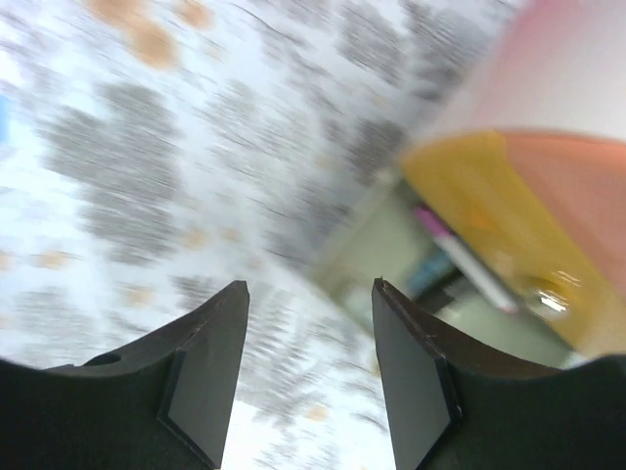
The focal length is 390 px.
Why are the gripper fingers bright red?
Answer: The gripper fingers are actually black, not red.
For this image, determine the depth of the point at <391, 258>.
Answer: 33.9cm.
What is the distance between the camera and the spot at <154, 96>?
Answer: 28.0cm.
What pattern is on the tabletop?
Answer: Grey and tan blotches on white
camera distance: the spot at <515, 162> less than the spot at <200, 371>? Return a boolean.
Answer: False
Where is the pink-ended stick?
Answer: Inside the open drawer
What's the range from the camera to the yellow drawer at <481, 201>?
Answer: 20.4cm.
